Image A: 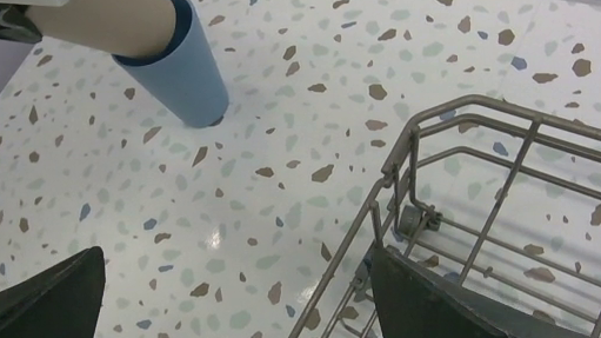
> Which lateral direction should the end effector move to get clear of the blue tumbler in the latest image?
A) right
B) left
A
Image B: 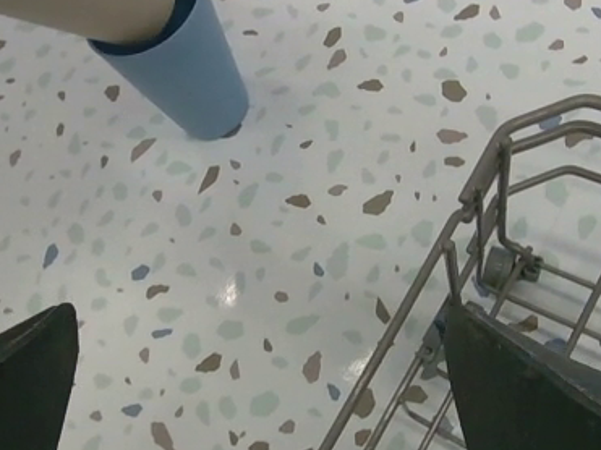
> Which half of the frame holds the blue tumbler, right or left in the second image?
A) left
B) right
A
